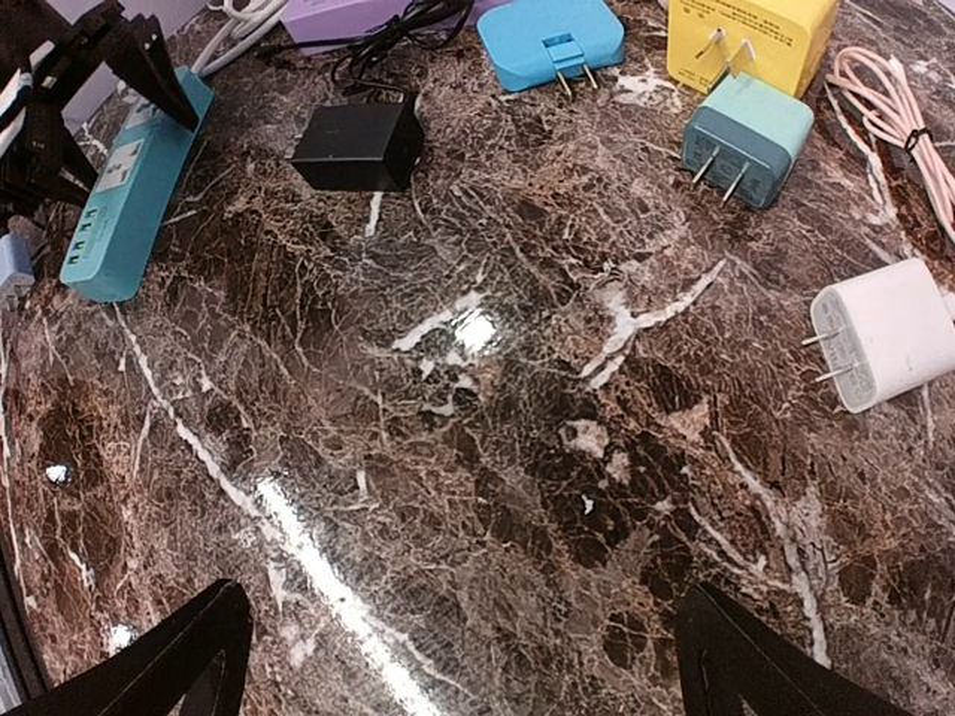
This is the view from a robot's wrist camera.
Prompt: Which way do we move the yellow cube adapter @ (773, 41) to line it up with the gripper, right or left in the photo?
Response: left

Prompt: In image coordinates, must the white charger @ (884, 327) move up or down to reach the yellow cube adapter @ (773, 41)?
Response: up

Prompt: Horizontally, is the gripper to the left or right of the light blue plug @ (743, 140) in the frame?
Response: left

Prompt: Assuming the white charger @ (884, 327) stays put, should the light blue plug @ (743, 140) be carried down or up in the picture to reach it?
Response: down

Prompt: Seen in this image, does the gripper lie right or left of the white charger @ (884, 327)?
Response: left

